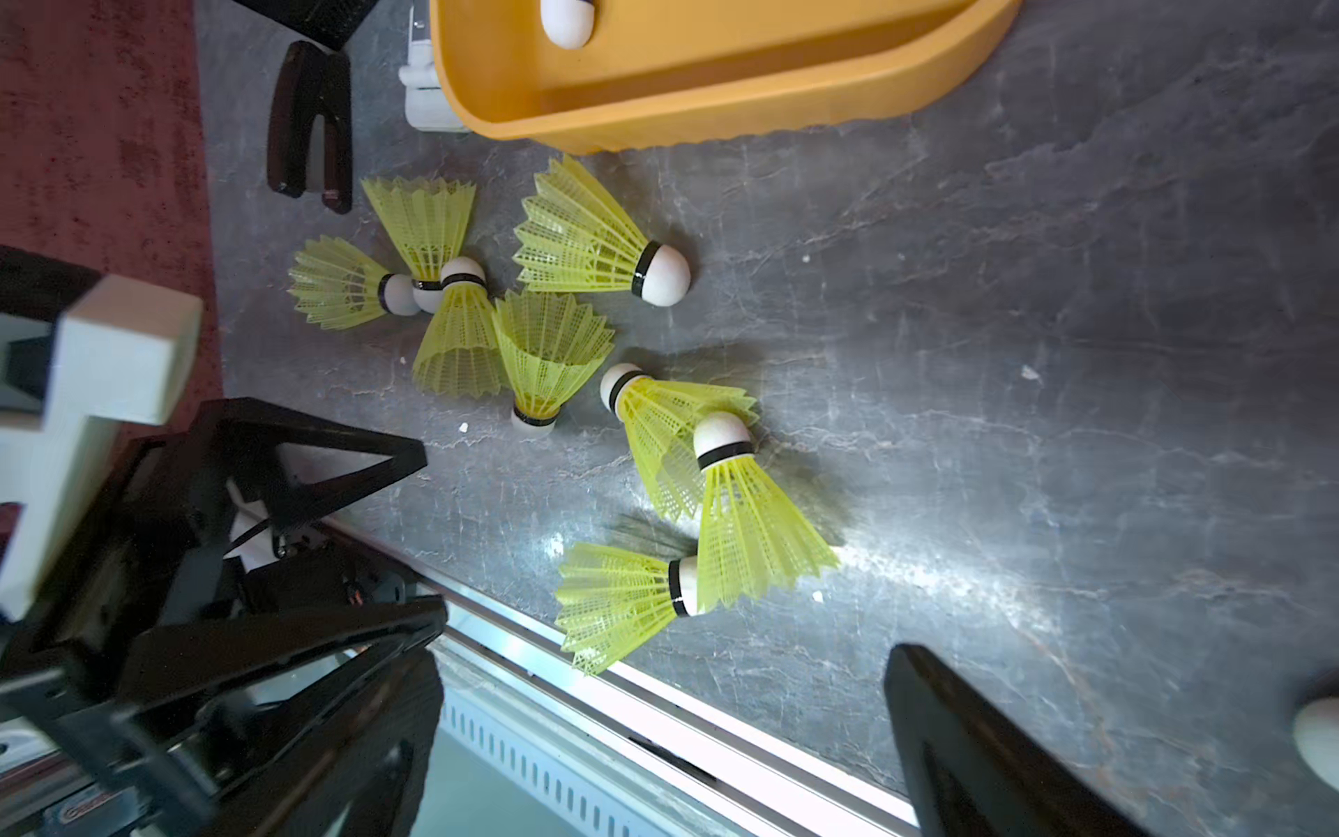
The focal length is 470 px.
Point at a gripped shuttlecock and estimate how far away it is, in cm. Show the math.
Position in the image: (583, 245)
Opposite edges: (560, 291), (627, 215)
Apparent size = √((627 − 560)² + (291 − 215)²) = 101 px
Physical size ≈ 4.8 cm
Distance = focal length × physical size / apparent size = 470 × 4.8 / 101 = 22.3 cm
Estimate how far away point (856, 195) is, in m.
0.200
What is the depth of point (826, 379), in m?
0.214
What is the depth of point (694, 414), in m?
0.216
